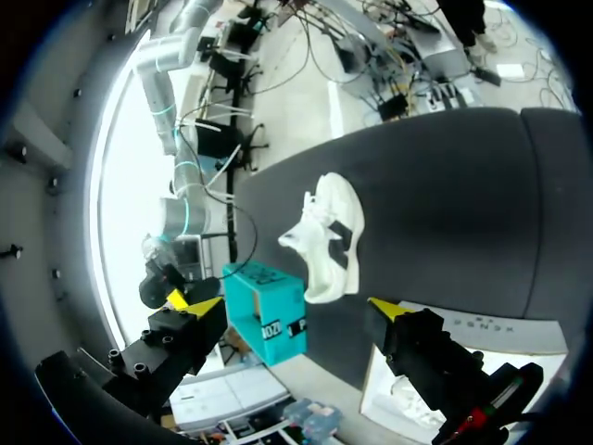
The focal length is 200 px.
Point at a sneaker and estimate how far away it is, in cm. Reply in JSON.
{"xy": [328, 231], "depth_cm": 39.9}
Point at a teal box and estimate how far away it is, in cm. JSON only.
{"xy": [264, 297], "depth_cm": 51.0}
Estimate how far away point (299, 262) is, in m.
0.612
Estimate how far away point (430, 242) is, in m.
0.294
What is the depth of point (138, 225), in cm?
233.7
